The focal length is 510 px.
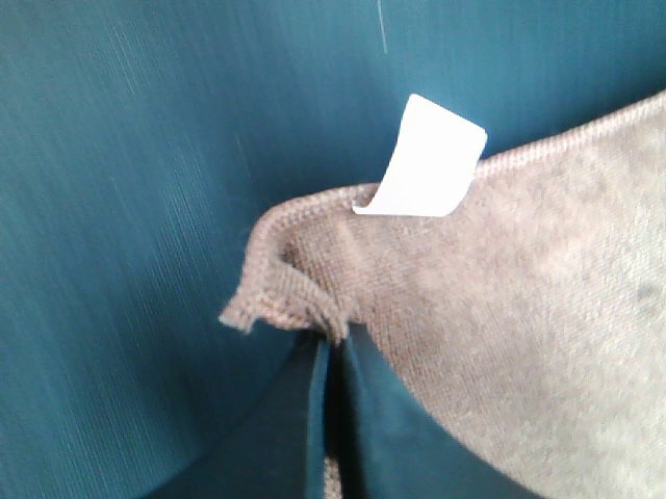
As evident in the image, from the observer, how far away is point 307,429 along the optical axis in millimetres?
75

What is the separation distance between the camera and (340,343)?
105 mm

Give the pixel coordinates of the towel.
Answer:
[291, 295]

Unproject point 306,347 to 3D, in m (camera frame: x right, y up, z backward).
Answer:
(-0.005, -0.024, -0.102)

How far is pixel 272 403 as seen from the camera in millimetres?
83

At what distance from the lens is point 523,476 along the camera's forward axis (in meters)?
0.169

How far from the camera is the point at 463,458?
2.68 inches

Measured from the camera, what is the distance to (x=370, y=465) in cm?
6.6

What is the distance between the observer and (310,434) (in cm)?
7.5

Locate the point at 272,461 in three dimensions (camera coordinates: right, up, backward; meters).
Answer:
(-0.008, -0.030, -0.067)

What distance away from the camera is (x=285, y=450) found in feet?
0.227

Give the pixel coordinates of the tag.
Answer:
(426, 158)
